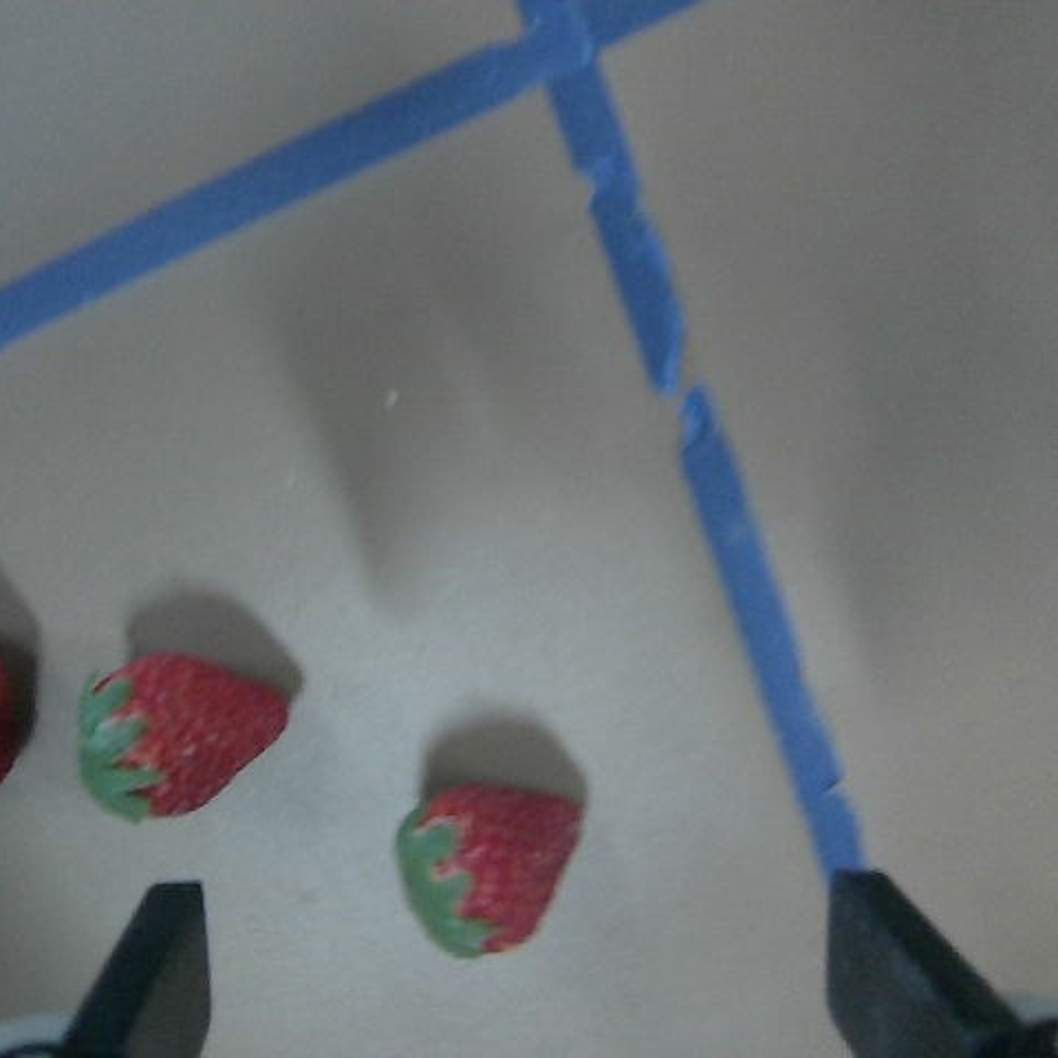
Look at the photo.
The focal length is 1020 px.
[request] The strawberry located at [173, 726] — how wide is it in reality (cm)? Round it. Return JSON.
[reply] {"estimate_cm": 3}
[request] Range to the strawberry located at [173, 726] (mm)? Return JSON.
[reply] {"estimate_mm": 189}
